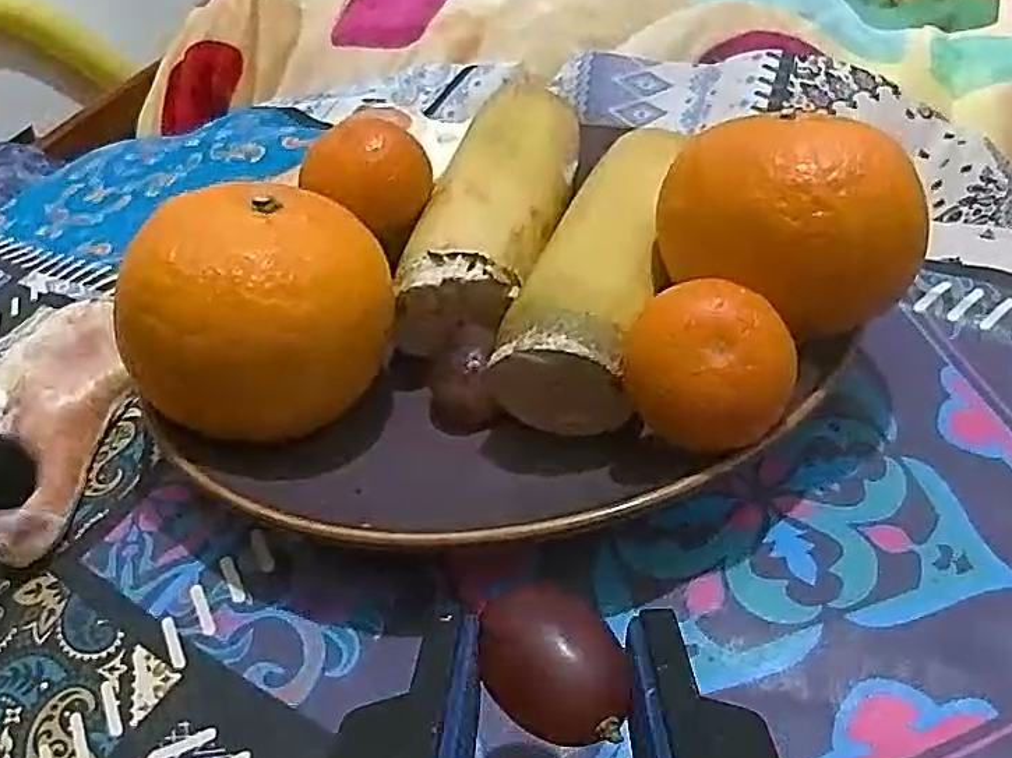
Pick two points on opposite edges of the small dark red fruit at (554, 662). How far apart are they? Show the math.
Actual size: about 2.2 cm
Endpoints: (554, 586), (554, 744)
Apparent size = 744 - 586 = 158 px
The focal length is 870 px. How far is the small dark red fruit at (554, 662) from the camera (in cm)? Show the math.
Distance from the camera = focal length * actual size / apparent size = 870 * 2.2 / 158 = 12.1 cm
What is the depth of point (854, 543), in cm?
17.6
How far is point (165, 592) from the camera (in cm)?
18.0
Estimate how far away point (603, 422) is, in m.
0.187
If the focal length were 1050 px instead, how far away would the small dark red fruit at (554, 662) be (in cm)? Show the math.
Distance from the camera = focal length * actual size / apparent size = 1050 * 2.2 / 158 = 14.6 cm
